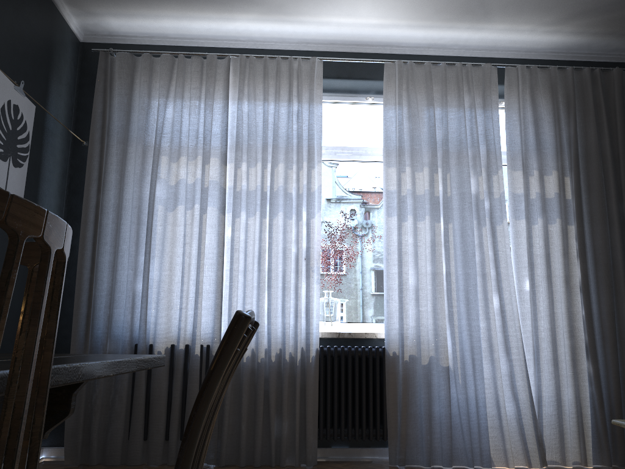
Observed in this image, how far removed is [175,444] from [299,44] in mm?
2953

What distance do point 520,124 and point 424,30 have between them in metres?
0.97

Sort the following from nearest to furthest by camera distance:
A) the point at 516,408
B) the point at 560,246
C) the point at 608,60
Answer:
the point at 516,408, the point at 560,246, the point at 608,60

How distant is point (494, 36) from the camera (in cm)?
400

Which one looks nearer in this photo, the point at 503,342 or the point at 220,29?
the point at 503,342

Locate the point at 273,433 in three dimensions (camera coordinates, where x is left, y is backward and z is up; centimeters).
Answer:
(24, -339, -119)

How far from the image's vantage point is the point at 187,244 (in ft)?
11.9

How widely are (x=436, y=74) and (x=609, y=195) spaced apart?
149 centimetres

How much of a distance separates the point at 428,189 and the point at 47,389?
3560 mm

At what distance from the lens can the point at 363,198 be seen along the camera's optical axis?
4144 millimetres

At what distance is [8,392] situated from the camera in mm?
501

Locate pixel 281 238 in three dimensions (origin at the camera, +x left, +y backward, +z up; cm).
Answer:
(21, -367, 3)

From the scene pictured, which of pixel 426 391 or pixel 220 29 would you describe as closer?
pixel 426 391

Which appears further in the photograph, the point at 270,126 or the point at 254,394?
the point at 270,126

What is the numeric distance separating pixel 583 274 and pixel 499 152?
1014 millimetres

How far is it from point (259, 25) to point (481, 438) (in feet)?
10.4

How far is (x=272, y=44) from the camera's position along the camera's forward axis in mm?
4091

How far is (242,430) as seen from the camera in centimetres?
338

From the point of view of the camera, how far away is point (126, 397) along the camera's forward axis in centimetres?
342

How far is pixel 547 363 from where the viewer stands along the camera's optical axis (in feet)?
11.8

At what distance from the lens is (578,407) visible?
11.6 ft

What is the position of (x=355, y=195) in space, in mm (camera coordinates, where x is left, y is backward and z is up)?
(-330, -4147, 368)

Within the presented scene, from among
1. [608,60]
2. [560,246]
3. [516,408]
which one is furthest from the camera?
[608,60]
